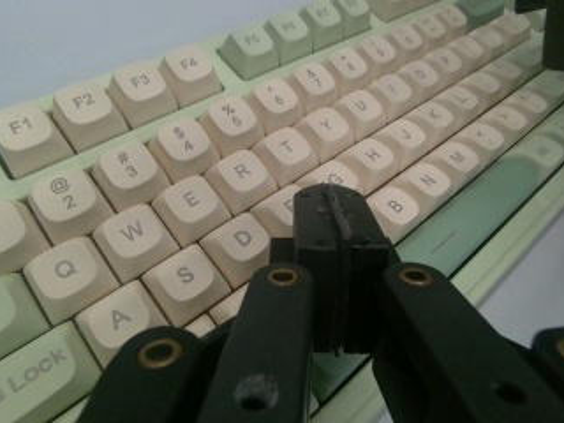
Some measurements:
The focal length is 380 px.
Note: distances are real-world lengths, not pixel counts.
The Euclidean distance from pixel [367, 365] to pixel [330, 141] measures 7.3 centimetres.
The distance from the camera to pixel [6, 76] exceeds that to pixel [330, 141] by 3.9 centimetres.
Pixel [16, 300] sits 8.9 centimetres from the camera.
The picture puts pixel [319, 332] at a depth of 7.6 centimetres.
